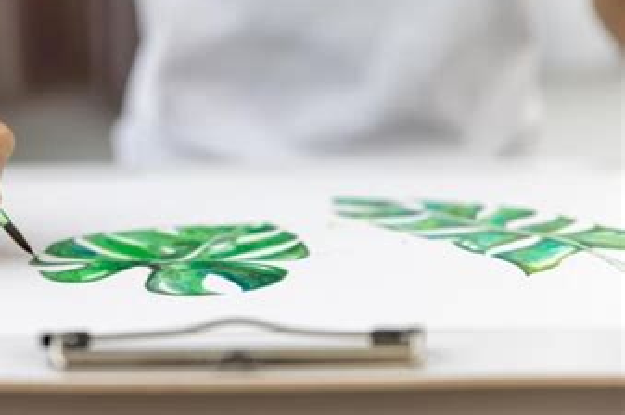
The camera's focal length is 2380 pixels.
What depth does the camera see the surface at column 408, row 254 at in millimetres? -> 897
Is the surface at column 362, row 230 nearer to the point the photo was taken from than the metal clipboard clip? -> no
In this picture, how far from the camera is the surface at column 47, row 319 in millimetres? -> 817
